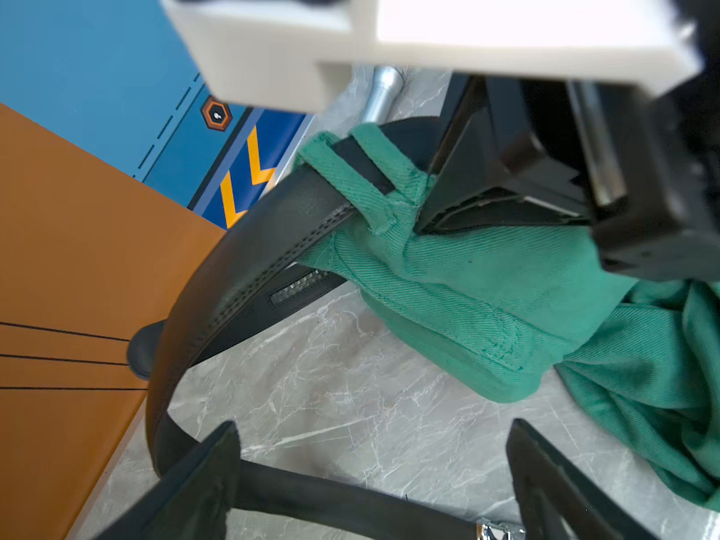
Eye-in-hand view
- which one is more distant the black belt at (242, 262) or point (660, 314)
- point (660, 314)
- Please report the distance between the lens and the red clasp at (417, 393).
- I can't answer that: there isn't a red clasp in the photo.
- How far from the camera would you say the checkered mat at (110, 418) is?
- No checkered mat in view, so I can't say.
